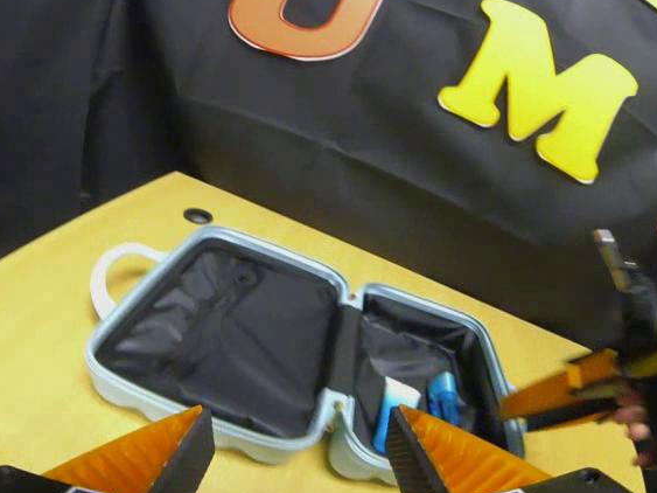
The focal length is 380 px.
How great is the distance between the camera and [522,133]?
578 millimetres

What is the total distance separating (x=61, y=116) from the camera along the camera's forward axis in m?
0.56

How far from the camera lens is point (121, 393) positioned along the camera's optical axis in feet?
0.79

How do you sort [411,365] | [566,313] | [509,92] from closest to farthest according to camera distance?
[411,365]
[509,92]
[566,313]

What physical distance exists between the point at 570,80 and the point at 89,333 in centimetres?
85.2

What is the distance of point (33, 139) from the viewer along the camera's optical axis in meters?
0.54

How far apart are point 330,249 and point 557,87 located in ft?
1.85

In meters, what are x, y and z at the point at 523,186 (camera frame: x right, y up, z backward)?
(0.365, 0.130, -0.619)

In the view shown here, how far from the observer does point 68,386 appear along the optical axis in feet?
0.83

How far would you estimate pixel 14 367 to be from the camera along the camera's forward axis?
0.763 ft

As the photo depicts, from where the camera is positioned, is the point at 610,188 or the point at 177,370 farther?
the point at 610,188

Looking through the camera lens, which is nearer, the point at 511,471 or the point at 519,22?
the point at 511,471

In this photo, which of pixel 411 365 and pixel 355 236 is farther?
pixel 355 236

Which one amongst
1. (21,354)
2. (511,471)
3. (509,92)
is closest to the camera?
(511,471)

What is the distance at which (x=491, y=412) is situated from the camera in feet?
1.26

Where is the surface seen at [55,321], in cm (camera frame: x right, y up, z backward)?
(-28.4, -8.7, -30.2)

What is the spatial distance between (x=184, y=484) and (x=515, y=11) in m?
0.80

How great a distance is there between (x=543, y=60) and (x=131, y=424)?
2.738 ft

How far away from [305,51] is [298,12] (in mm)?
97

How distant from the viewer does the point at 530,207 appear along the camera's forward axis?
63.2 centimetres

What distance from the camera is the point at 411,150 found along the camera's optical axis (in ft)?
2.08

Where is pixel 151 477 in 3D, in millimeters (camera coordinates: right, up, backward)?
(-51, -76, -79)

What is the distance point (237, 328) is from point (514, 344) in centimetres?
54.6
